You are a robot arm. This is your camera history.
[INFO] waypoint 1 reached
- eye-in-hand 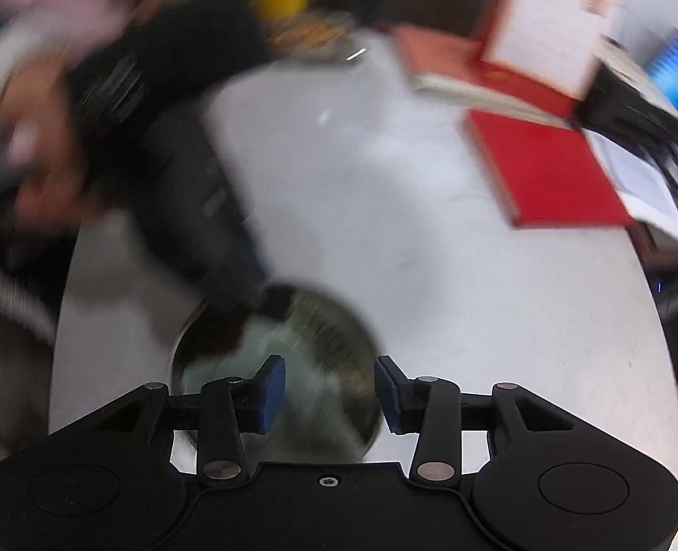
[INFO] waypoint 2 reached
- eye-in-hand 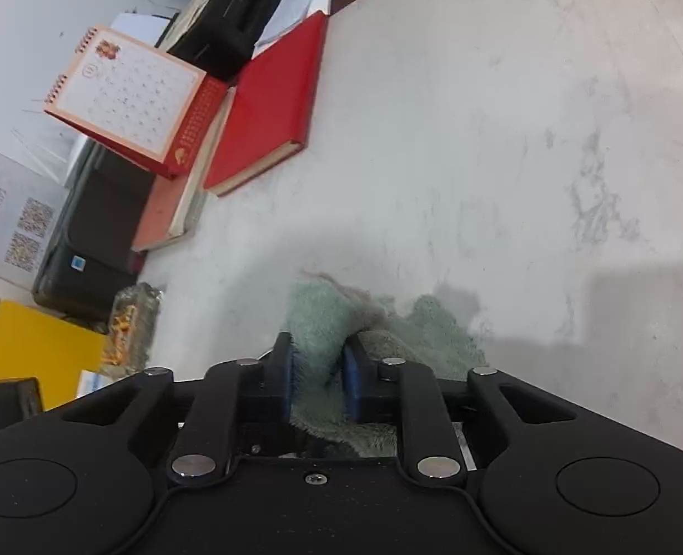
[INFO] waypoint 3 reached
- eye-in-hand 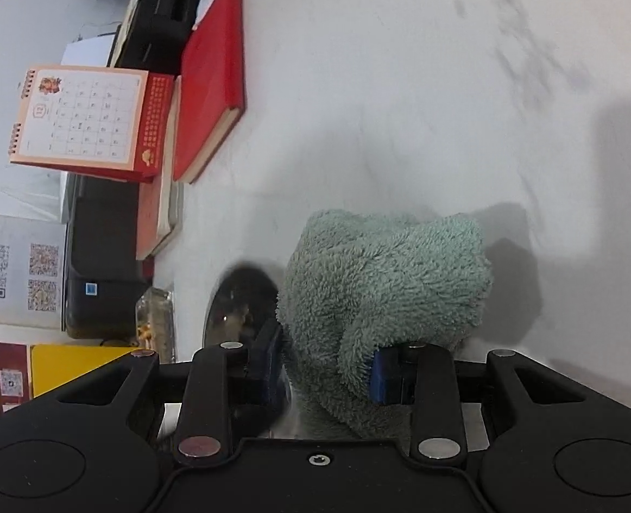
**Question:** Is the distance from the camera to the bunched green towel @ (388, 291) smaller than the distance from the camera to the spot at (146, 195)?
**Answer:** yep

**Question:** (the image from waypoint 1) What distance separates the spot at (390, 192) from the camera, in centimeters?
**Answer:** Depth: 38.0 centimeters.

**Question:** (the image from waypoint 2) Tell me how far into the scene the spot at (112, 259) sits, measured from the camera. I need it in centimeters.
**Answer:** 61.2 centimeters.

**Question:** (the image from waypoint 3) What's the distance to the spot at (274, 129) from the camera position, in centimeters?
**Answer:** I'd estimate 32.7 centimeters.

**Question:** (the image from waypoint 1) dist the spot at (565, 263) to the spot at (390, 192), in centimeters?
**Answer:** Close to 24.2 centimeters.

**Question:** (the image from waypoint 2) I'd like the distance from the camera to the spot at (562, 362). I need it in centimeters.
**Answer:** I'd say 18.1 centimeters.

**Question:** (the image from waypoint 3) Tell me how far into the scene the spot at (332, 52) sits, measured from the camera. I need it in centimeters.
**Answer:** I'd say 26.4 centimeters.

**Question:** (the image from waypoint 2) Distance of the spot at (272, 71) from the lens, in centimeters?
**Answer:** 50.3 centimeters, roughly.

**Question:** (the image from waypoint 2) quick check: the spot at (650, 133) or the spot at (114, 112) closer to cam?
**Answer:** I'd say the spot at (650, 133).

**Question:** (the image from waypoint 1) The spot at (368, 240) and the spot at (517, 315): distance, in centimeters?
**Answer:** Close to 17.4 centimeters.

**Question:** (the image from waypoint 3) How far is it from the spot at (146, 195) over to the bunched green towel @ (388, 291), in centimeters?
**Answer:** Roughly 59.9 centimeters.

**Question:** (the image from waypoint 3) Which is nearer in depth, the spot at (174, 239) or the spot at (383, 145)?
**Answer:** the spot at (383, 145)

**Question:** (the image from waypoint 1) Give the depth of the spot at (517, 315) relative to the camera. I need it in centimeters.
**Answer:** Maybe 34.7 centimeters.

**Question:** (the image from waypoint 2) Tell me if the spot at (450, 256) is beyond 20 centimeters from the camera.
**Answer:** yep

